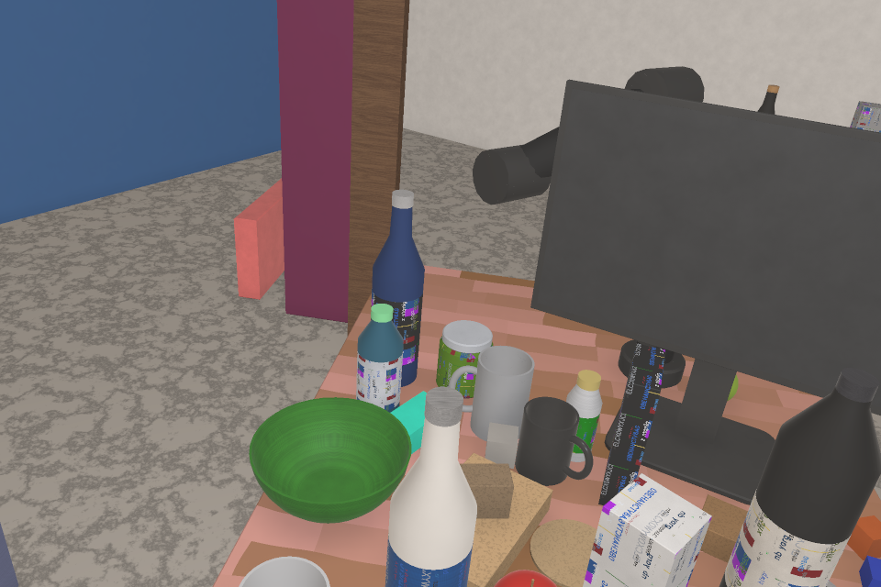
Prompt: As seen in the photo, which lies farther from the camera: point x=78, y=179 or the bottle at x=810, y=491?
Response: point x=78, y=179

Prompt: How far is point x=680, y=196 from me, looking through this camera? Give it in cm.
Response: 87.2 centimeters

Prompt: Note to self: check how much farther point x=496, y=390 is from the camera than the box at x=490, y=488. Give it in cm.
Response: 15.4 centimeters

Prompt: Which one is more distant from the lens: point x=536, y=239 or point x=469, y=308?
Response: point x=536, y=239

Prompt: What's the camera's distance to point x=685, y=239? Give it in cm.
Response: 89.0 centimeters

